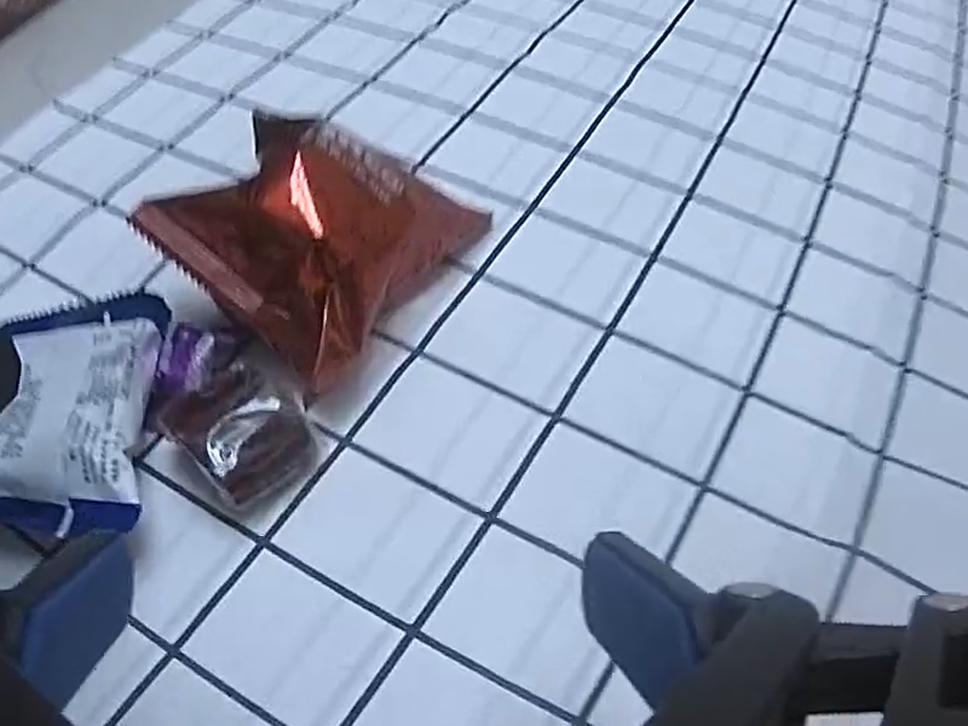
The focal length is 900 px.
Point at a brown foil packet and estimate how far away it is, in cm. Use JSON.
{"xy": [329, 235], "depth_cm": 24.7}
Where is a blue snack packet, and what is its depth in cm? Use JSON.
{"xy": [47, 464], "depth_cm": 23.3}
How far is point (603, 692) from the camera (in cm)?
20.4
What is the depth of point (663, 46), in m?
0.388
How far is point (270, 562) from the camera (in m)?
0.235
